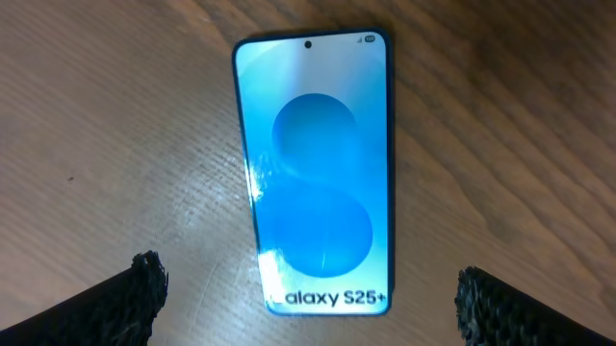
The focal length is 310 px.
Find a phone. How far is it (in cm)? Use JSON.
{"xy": [313, 77], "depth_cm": 15.1}
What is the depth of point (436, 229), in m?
0.178
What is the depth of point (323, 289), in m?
0.183
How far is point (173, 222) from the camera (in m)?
0.186
